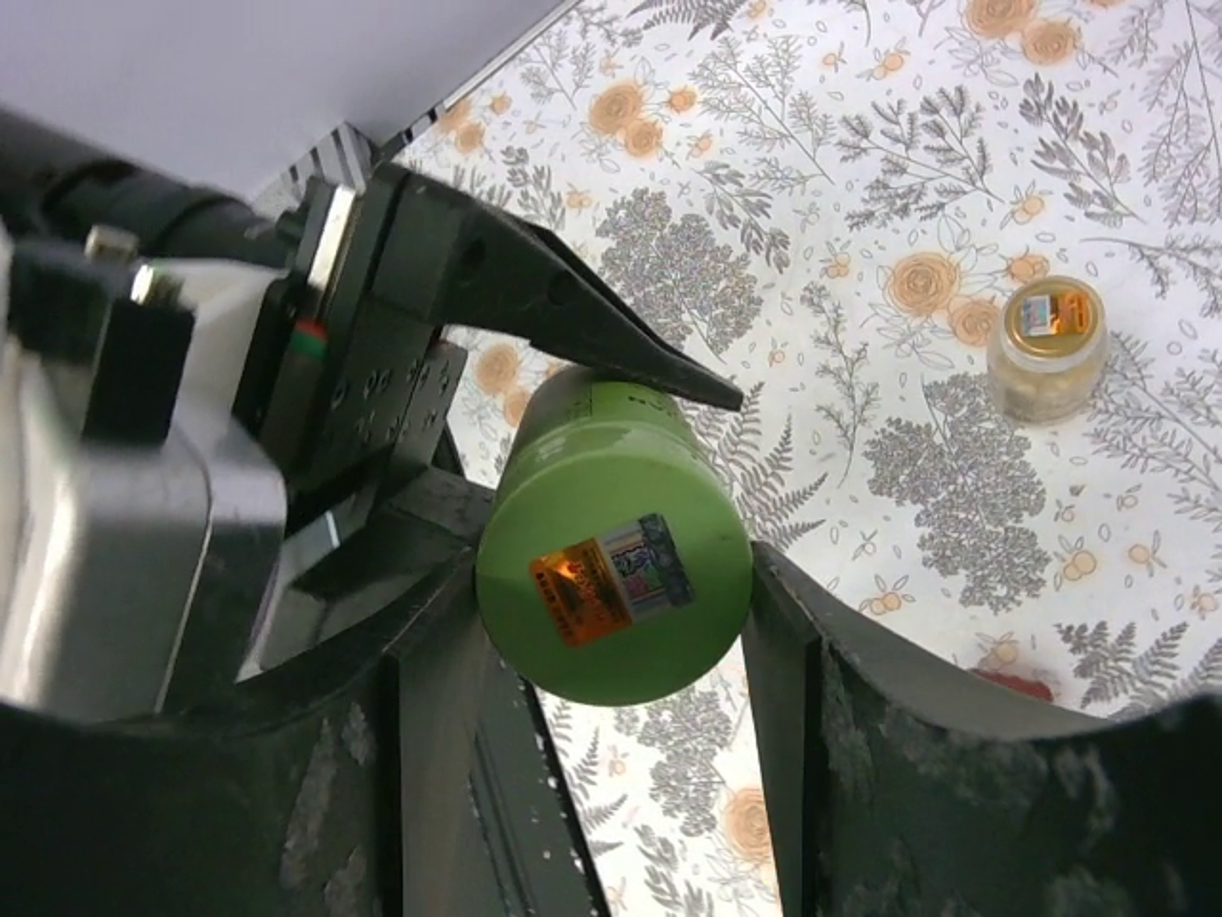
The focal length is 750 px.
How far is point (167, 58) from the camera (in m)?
0.607
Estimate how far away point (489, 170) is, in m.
0.616
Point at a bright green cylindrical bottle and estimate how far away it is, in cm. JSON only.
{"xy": [613, 568], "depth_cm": 13.0}
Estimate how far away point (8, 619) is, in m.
0.077
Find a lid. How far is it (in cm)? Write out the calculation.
Location: (1054, 316)
Endpoints: (1052, 277), (1052, 358)
Size in pixels = 358 - 277 = 81 px
True size ≈ 3.6 cm
Depth = focal length * true size / size in pixels = 750 * 3.6 / 81 = 33.3 cm
